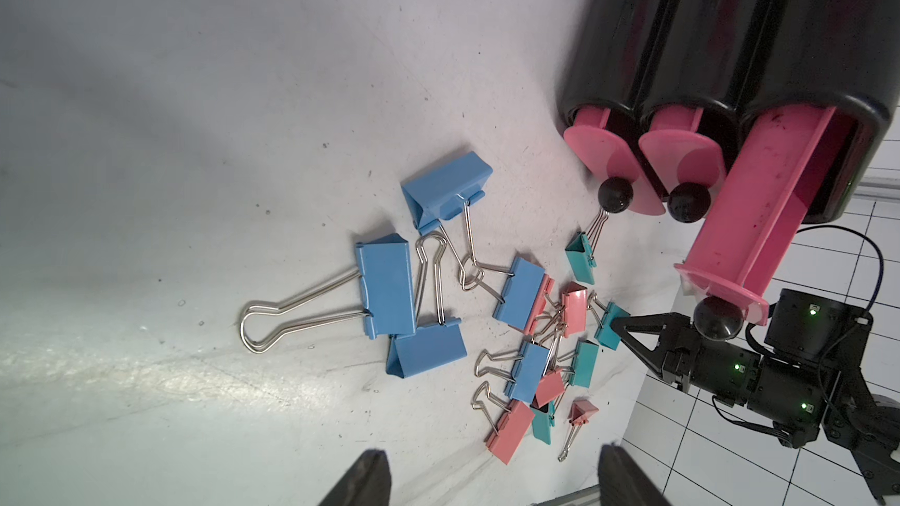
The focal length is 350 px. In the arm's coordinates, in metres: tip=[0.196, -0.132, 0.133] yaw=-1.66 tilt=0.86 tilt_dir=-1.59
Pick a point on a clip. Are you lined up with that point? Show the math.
Clip: pixel (437, 193)
Going straight down, the gripper lands at: (296, 309)
Error right in the image ≈ 0.079 m
Error up in the image ≈ 0.040 m
Image right, in the arm's axes = (cos(yaw), sin(yaw)) = (cos(-1.66), sin(-1.66)) = (-0.089, -0.996)
Image up, in the arm's axes = (-sin(yaw), cos(yaw)) = (0.996, -0.089)
Move = error right · image right + error up · image up = 0.079 · (-0.089, -0.996) + 0.040 · (0.996, -0.089) = (0.033, -0.082) m
New position = tip + move = (0.196, -0.132) + (0.033, -0.082) = (0.229, -0.214) m
Distance to move = √(0.033² + (-0.082)²) = 0.088 m
Lined up (within 0.02 m)? 0.088 ≥ 0.02, so no
